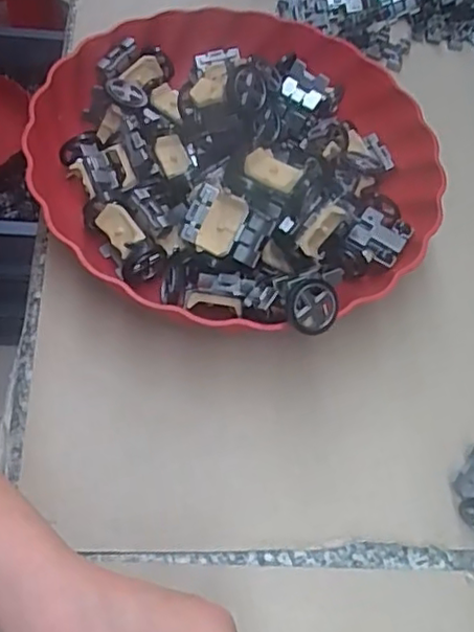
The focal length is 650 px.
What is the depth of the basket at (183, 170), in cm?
39.9
